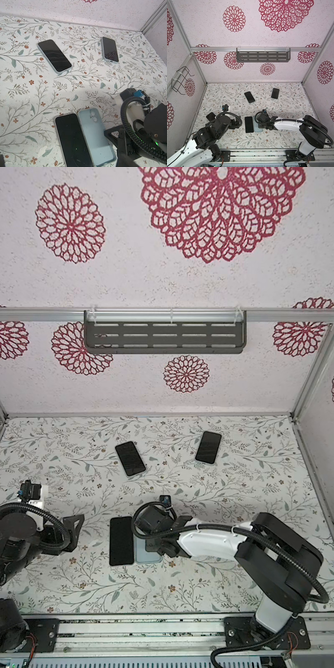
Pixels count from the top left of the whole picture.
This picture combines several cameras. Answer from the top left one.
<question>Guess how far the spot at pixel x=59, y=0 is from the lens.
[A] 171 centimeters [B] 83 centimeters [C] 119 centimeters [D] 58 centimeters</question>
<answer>[D]</answer>
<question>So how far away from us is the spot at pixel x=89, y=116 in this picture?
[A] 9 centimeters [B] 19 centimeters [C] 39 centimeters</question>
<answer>[C]</answer>
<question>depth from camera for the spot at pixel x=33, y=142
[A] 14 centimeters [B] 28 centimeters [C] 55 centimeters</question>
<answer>[B]</answer>
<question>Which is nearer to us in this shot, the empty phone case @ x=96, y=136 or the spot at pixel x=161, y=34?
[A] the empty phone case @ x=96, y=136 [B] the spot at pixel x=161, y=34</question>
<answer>[A]</answer>
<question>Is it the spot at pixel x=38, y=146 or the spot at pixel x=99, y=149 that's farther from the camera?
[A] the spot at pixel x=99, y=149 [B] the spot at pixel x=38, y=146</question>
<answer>[A]</answer>
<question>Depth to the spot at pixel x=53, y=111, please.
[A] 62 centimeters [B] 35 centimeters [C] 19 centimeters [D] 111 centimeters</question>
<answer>[B]</answer>
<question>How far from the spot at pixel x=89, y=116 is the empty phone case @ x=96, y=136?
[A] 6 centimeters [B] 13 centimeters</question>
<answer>[A]</answer>
